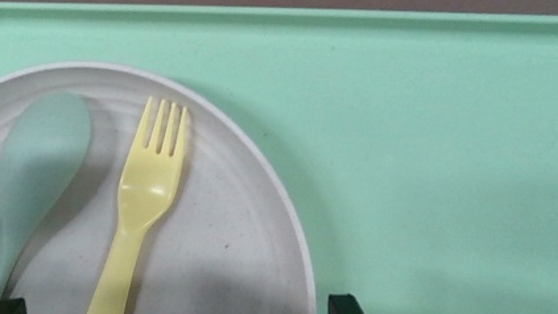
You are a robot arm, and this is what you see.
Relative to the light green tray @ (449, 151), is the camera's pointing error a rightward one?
no
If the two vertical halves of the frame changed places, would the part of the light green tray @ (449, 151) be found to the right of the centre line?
no
